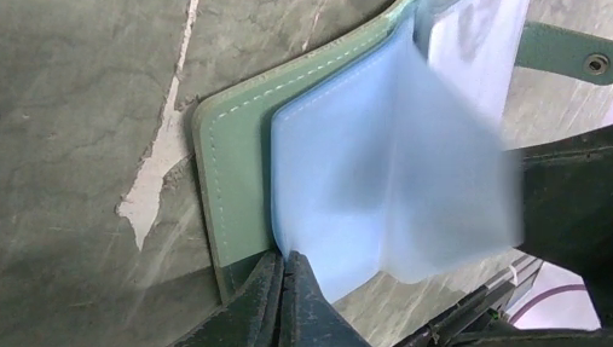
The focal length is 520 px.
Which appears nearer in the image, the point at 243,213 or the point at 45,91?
the point at 45,91

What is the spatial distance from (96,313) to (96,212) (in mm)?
25

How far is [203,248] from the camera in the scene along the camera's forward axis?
12.9cm

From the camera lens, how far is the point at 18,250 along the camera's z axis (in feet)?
0.295

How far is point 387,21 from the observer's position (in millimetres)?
144

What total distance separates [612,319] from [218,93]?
0.495 feet

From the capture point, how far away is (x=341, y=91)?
137 mm

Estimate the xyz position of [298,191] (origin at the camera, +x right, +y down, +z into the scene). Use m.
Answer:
(-0.002, 0.005, 0.138)

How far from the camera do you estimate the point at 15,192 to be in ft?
0.280

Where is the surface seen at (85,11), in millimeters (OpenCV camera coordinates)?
(-35, -25, 83)

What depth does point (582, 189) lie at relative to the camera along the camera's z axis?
0.161m

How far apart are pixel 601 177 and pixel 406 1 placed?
0.080 metres

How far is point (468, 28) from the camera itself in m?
0.161

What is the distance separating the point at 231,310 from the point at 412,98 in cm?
9.2

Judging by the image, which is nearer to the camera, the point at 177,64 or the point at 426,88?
the point at 177,64

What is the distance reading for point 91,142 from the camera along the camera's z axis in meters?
0.093

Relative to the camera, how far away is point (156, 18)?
0.093 m

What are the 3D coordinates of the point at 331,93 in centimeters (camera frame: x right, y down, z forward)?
(0.6, -2.0, 13.4)

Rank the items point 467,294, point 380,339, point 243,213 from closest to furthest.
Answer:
1. point 243,213
2. point 380,339
3. point 467,294

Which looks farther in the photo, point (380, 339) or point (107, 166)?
point (380, 339)

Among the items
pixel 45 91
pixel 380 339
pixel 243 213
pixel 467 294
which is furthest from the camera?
pixel 467 294

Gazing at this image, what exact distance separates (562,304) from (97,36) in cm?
68.8

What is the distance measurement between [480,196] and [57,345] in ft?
0.418
